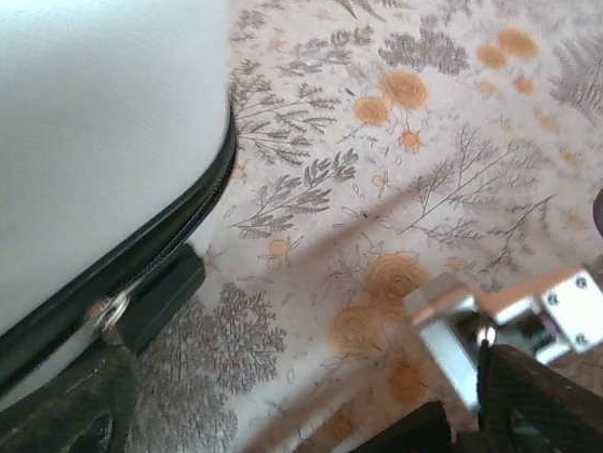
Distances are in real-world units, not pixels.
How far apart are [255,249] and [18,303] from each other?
0.16 meters

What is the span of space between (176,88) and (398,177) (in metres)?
0.22

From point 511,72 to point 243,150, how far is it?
0.26 m

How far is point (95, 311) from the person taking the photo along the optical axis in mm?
125

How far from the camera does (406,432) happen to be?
186mm

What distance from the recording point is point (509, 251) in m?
0.29

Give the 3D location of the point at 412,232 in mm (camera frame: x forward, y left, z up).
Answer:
(281, -74, -4)

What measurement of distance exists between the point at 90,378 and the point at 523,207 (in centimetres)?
30.4

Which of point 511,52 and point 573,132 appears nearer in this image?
point 573,132

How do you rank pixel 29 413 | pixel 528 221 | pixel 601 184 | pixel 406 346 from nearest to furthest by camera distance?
1. pixel 29 413
2. pixel 406 346
3. pixel 528 221
4. pixel 601 184

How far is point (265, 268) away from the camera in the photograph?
253mm

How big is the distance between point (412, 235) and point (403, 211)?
0.02m

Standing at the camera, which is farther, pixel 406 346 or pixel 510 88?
pixel 510 88

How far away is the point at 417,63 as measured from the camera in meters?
0.36

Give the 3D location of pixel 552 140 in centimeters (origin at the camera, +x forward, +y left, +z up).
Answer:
(34.3, -20.6, 7.1)

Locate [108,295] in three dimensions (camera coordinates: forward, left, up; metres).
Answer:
(0.126, 0.058, -0.021)

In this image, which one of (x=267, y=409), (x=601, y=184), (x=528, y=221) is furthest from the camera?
(x=601, y=184)

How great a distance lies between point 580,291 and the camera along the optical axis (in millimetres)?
122

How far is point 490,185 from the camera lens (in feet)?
1.02

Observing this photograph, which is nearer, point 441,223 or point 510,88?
point 441,223

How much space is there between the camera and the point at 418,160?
310mm

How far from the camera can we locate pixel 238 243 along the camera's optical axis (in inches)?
10.13
